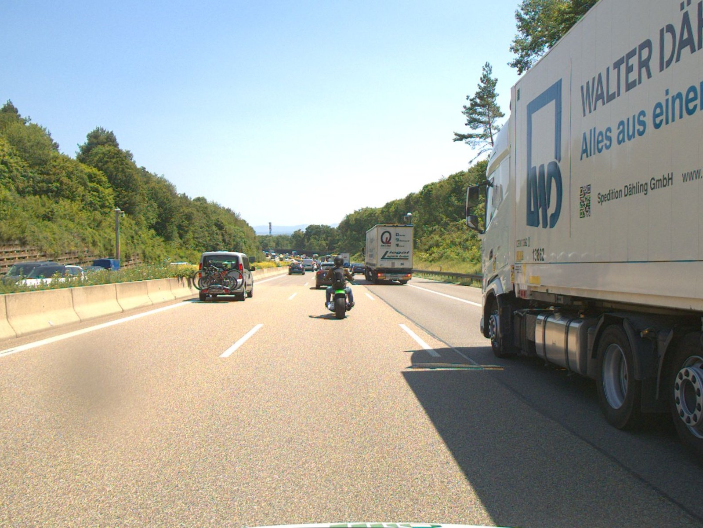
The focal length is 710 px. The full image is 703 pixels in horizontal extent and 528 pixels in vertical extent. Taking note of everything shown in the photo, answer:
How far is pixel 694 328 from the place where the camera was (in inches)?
221

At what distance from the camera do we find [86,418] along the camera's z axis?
677cm

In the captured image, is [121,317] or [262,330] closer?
[262,330]

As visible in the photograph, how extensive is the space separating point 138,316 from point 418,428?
47.2 feet

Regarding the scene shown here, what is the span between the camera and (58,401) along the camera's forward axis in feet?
24.7

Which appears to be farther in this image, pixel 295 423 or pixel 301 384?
pixel 301 384

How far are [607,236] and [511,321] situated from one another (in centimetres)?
410

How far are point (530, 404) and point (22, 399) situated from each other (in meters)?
5.46

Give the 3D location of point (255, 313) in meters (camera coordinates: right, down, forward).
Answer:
(-2.76, 1.36, 20.30)

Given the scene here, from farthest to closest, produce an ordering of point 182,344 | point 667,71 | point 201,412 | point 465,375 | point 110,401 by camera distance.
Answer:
point 182,344
point 465,375
point 110,401
point 201,412
point 667,71

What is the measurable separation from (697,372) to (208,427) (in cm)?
413

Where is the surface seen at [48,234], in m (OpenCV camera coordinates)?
(-31.83, -2.96, 74.45)

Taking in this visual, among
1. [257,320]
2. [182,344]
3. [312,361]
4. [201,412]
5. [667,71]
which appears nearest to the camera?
[667,71]

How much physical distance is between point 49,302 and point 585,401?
12212 mm

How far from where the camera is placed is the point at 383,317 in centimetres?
1918

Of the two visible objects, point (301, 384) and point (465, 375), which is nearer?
point (301, 384)

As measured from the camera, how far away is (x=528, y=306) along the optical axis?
10.5 m

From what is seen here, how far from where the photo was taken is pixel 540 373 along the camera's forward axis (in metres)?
9.68

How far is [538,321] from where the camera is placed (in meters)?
9.89

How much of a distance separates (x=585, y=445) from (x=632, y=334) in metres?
1.21

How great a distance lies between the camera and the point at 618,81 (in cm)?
664

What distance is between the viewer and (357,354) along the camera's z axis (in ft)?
37.9

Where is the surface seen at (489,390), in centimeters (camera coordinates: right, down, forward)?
(162, 141, 832)
